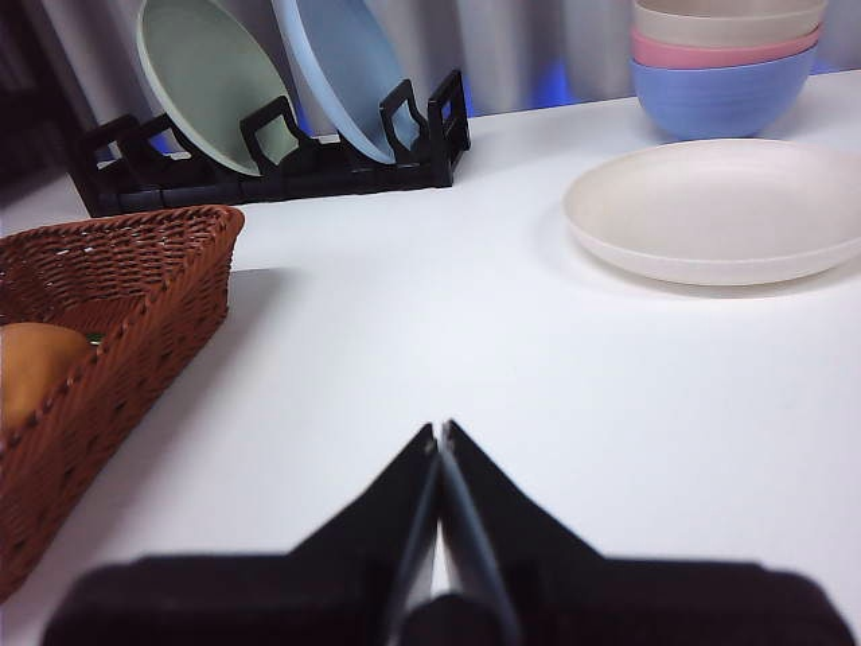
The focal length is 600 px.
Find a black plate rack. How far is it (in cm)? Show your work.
Position in the image: (144, 181)
Edges: (74, 179), (467, 126)
Span in the image = sqrt((467 - 74)^2 + (179 - 126)^2) = 397 px
Real span ≈ 41.3 cm
Depth = focal length * real span / span in the image = 600 * 41.3 / 397 = 62.4 cm
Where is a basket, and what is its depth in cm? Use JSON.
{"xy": [139, 279], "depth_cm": 43.5}
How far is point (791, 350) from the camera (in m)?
0.298
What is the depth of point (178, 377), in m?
0.368
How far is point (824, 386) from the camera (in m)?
0.275
